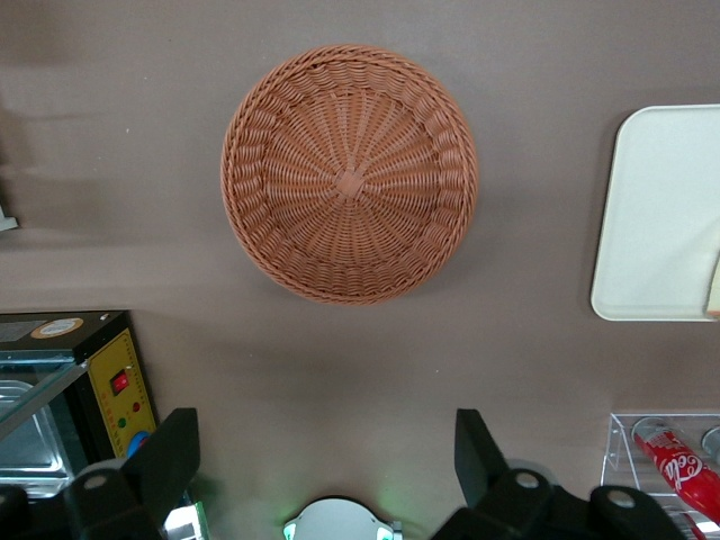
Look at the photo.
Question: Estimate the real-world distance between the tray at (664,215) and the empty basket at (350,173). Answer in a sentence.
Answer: A string stretched from the tray at (664,215) to the empty basket at (350,173) would measure 38.7 centimetres.

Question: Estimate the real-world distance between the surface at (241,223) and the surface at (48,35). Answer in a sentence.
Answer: A string stretched from the surface at (241,223) to the surface at (48,35) would measure 31.9 centimetres.

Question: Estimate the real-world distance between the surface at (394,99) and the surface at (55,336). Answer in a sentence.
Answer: A string stretched from the surface at (394,99) to the surface at (55,336) would measure 51.9 centimetres.

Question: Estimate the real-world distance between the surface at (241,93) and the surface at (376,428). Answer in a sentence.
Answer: A string stretched from the surface at (241,93) to the surface at (376,428) would measure 50.9 centimetres.

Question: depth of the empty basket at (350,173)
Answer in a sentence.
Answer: From the viewpoint of this photo, the empty basket at (350,173) is 53.6 centimetres away.

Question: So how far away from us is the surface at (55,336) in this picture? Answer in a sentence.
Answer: From the viewpoint of this photo, the surface at (55,336) is 55.9 centimetres away.

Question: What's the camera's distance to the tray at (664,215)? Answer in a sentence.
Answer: The tray at (664,215) sits 53.0 centimetres from the camera.

